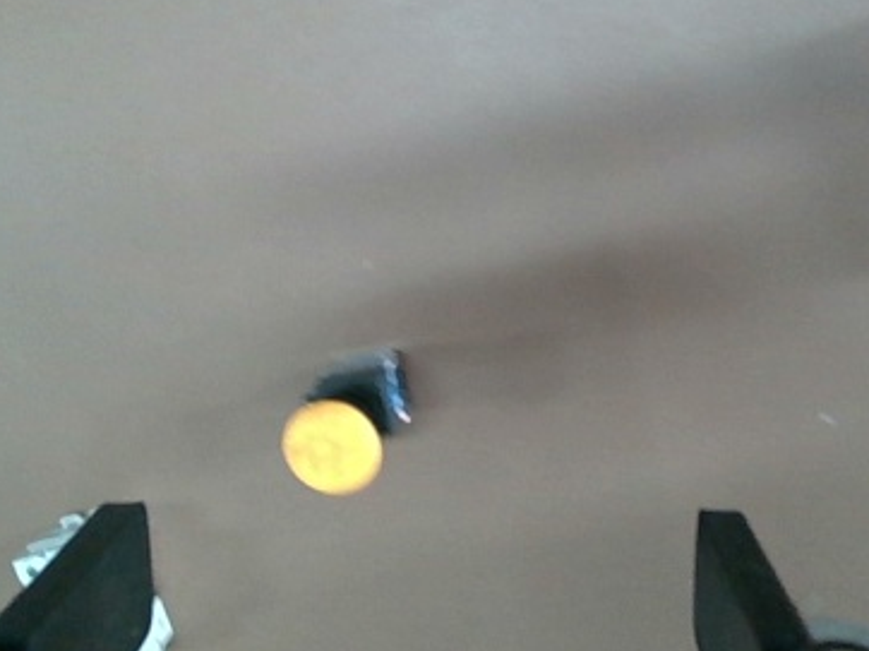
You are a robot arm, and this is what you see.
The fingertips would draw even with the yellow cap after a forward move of 211 millimeters.
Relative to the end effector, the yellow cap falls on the left.
